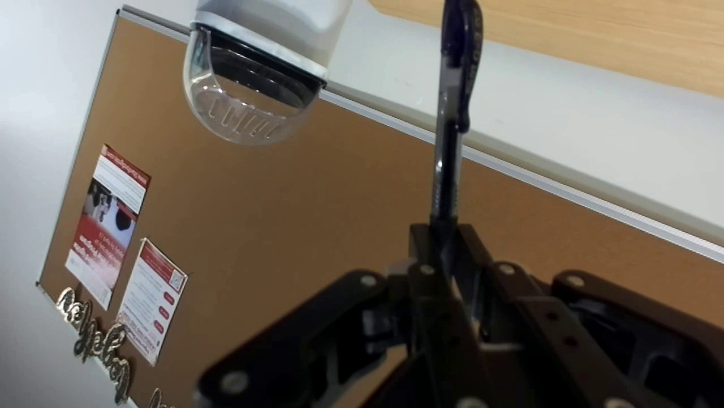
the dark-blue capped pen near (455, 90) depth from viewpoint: 14.6cm
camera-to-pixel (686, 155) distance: 58.1cm
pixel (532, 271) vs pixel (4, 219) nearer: pixel (532, 271)
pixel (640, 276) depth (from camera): 59.7cm
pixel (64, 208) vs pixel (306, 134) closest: pixel (306, 134)
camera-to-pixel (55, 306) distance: 135.6cm
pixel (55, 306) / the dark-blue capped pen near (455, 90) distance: 163.9cm
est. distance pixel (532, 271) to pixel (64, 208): 144.4cm
